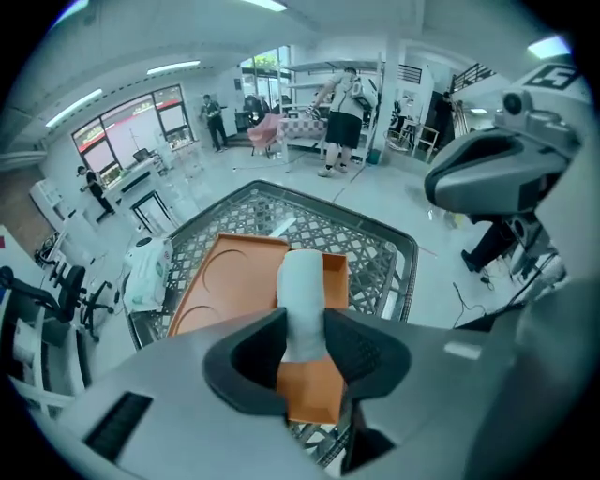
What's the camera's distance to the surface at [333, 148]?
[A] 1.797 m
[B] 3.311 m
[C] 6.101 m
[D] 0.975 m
A
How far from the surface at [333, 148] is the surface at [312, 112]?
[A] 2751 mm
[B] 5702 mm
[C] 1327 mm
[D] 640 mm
D
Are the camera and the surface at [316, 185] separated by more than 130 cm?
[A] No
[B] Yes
B
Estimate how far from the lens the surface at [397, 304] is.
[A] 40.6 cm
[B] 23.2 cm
B
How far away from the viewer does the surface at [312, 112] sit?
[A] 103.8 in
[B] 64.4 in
B
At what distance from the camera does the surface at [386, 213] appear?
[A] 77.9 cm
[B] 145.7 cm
B
